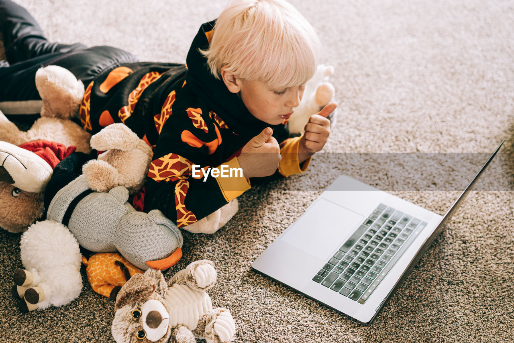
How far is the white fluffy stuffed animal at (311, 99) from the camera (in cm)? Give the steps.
Endpoints: (332, 65), (298, 134)
True size ≈ 18.5 cm
Size in pixels = √((332 - 298)² + (134 - 65)²) = 77 px
Focal length ≈ 400 px
Depth = focal length × true size / size in pixels = 400 × 18.5 / 77 = 96.1 cm
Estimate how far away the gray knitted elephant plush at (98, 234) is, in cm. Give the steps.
Endpoints: (15, 292), (181, 233)
True size ≈ 30.9 cm
Size in pixels = √((181 - 15)² + (292 - 233)²) = 176 px
Depth = focal length × true size / size in pixels = 400 × 30.9 / 176 = 70.2 cm
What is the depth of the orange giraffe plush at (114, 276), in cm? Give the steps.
Endpoints: (83, 256), (117, 293)
True size ≈ 8.9 cm
Size in pixels = √((117 - 83)² + (293 - 256)²) = 50 px
Depth = focal length × true size / size in pixels = 400 × 8.9 / 50 = 71.2 cm
